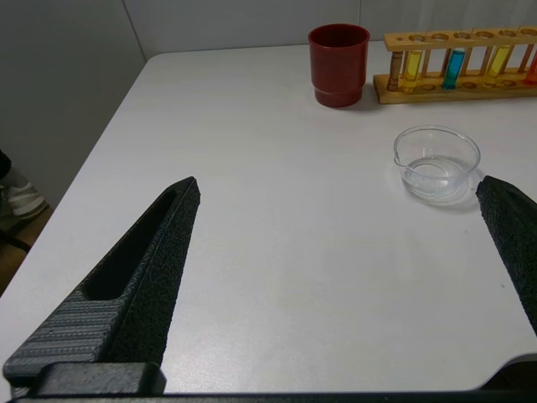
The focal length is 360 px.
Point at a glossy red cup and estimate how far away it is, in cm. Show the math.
Position in the image: (339, 83)
Edges: (338, 23), (344, 105)
Size in pixels = sqrt((344 - 338)^2 + (105 - 23)^2) = 82 px
Actual size: about 11.4 cm
Distance from the camera = focal length * actual size / size in pixels = 360 * 11.4 / 82 = 50.0 cm
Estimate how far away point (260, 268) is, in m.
0.33
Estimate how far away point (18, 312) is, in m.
0.31
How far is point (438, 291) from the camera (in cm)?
30.5
